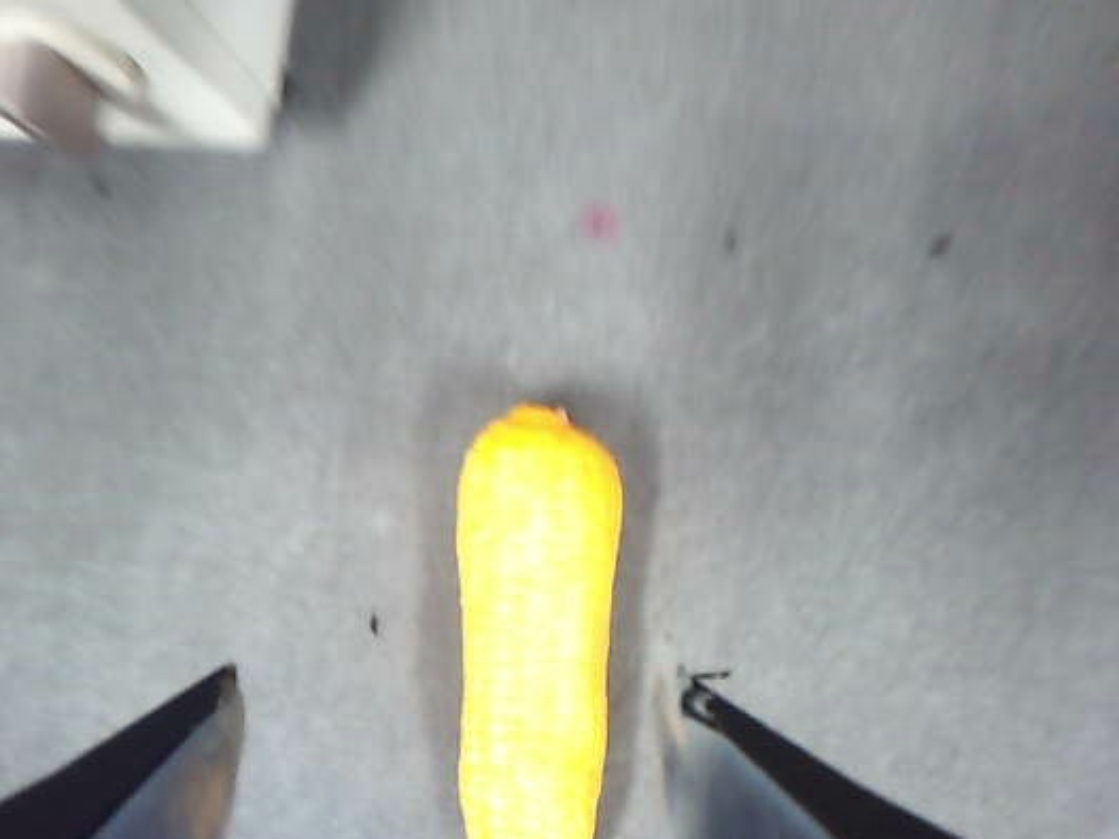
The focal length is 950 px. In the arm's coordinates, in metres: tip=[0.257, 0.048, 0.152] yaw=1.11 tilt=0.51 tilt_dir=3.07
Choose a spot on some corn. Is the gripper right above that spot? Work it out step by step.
Corn: at (538, 661)
Spot straight below the gripper: (540, 654)
Gap right in the image ≈ 0.000 m
Gap up in the image ≈ -0.001 m
Image right, in the arm's axes = (cos(yaw), sin(yaw)) = (cos(1.11), sin(1.11)) = (0.445, 0.896)
Image up, in the arm's axes = (-sin(yaw), cos(yaw)) = (-0.896, 0.445)
Move = gap right * image right + gap up * image up = 0.000 * (0.445, 0.896) + (-0.001) * (-0.896, 0.445) = (0.001, 0.000) m
New position = tip + move = (0.257, 0.048) + (0.001, 0.000) = (0.258, 0.048) m
Length of the move = sqrt(0.001^2 + 0.000^2) = 0.001 m
Lined up (within 0.02 m)? 0.001 < 0.02, so yes
